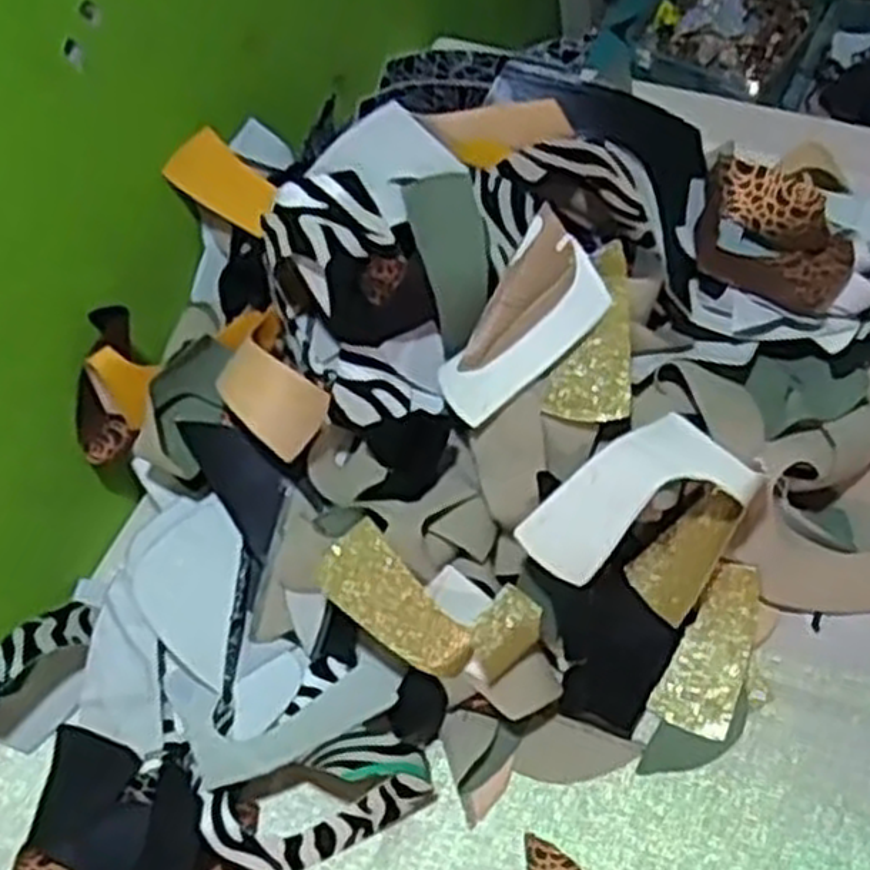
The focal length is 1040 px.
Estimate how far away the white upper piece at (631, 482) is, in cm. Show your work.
Edges: (523, 549), (726, 450)
Actual size ≈ 13.6 cm
Size in the image = √((726 − 523)² + (549 − 450)²) = 226 px
Distance = focal length × actual size / size in the image = 1040 × 13.6 / 226 = 62.6 cm
